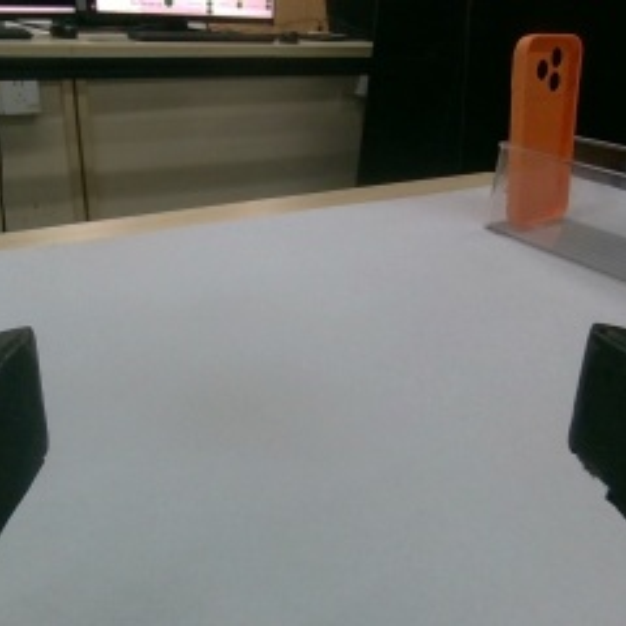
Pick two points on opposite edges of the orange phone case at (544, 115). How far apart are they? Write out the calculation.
Actual size ≈ 15.8 cm
Edge pixels: (540, 224), (548, 33)
Size in the image = √((548 − 540)² + (224 − 33)²) = 191 px
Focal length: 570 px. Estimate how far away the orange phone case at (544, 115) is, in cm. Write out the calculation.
Depth = focal length × actual size ÷ size in the image = 570 × 15.8 ÷ 191 = 47.2 cm
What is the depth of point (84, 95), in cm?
142.3
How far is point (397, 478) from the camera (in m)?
0.228
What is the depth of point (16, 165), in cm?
140.6
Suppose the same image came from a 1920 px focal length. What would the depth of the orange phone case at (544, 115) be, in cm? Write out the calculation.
Depth = focal length × actual size ÷ size in the image = 1920 × 15.8 ÷ 191 = 158.8 cm
